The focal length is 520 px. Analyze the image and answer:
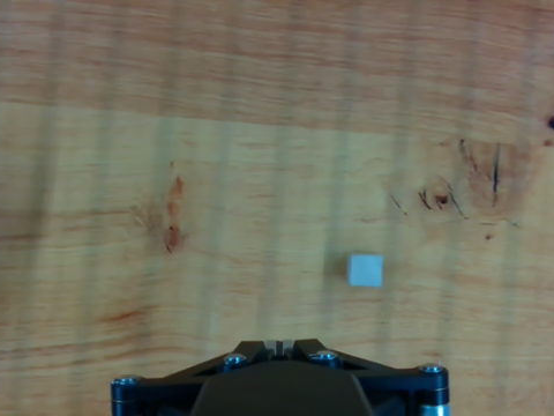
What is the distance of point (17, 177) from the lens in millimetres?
355

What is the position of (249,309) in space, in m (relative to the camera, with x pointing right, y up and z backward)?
(-0.018, -0.068, -0.350)

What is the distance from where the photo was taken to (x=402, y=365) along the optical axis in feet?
1.138

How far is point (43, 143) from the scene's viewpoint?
0.356 metres

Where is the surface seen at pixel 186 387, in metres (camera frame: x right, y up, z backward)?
(-0.021, -0.041, -0.120)

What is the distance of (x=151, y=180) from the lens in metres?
0.354

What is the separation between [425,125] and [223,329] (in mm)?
194

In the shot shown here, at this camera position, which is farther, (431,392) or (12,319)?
(12,319)

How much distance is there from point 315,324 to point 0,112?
0.840ft

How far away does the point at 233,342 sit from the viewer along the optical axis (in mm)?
349

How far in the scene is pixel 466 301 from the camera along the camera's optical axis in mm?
347

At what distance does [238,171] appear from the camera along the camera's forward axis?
1.159 feet

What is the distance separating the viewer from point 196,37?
357 mm

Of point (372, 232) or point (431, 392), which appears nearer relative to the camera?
point (431, 392)

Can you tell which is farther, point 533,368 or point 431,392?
point 533,368

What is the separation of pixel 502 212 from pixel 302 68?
0.165m

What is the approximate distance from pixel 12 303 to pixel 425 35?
1.087ft

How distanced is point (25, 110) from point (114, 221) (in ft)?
0.315

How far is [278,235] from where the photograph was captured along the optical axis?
0.351 metres

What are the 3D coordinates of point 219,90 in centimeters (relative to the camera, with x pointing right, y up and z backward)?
(-3.9, 7.9, -35.5)

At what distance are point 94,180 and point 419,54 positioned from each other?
0.236m
